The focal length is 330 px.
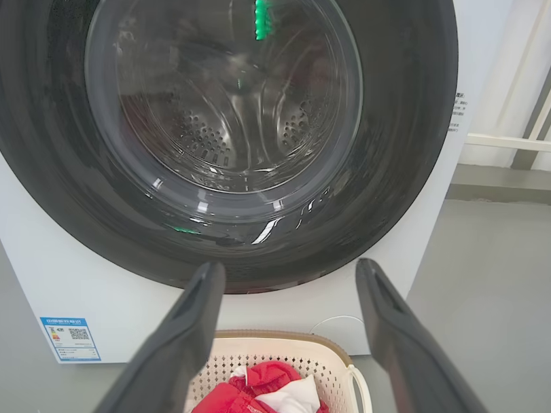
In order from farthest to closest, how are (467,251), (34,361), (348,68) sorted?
(467,251) → (34,361) → (348,68)

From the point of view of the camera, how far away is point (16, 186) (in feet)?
1.320

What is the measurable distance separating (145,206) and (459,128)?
0.415 m

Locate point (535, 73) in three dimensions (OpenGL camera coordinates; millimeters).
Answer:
(1065, 551, -1290)

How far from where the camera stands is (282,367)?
19.20 inches

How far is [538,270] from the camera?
980mm

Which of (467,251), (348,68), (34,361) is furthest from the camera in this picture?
(467,251)

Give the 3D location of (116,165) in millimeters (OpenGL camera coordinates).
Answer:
(-195, 50, -426)

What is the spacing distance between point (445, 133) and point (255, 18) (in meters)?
0.250

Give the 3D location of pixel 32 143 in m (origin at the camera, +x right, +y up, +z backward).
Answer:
(-0.244, 0.063, -0.350)

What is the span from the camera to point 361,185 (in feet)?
1.409

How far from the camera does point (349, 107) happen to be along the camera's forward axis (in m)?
0.412

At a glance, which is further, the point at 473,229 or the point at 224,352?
the point at 473,229

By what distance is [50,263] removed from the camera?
45.7 cm

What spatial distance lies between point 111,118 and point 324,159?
0.868 ft

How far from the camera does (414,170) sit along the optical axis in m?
0.400

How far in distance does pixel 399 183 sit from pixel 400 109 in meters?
0.088

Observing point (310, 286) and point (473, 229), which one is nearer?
point (310, 286)

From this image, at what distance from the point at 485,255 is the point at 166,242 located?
100.7cm

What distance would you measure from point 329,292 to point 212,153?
0.283m

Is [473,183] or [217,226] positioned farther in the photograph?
[473,183]

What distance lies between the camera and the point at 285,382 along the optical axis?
0.471 metres

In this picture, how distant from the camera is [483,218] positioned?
4.063 feet
